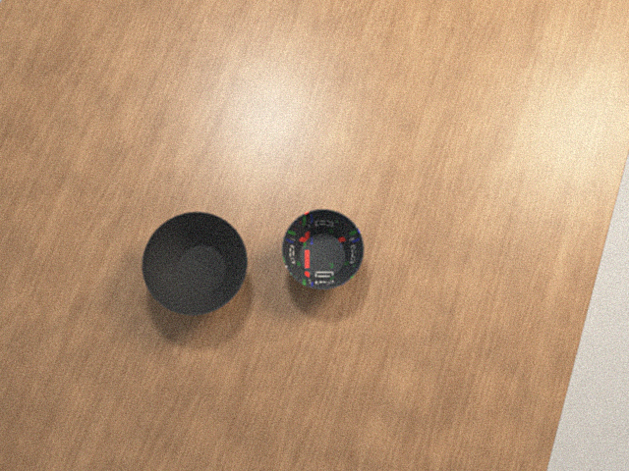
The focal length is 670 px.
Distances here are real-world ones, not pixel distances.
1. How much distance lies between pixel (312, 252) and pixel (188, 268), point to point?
~20.2 cm
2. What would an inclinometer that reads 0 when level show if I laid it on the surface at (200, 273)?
~0°
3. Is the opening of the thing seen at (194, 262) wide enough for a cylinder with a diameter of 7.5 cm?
yes
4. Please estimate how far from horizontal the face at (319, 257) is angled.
~0°
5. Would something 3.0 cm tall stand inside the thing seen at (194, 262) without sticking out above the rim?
yes
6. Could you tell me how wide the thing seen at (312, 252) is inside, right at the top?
~12.3 cm
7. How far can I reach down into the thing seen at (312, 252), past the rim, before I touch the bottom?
~5.6 cm
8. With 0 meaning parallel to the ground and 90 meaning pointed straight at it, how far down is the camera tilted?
~78°
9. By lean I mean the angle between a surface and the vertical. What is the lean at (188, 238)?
~42°
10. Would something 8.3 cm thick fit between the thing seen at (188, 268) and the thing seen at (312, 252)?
no
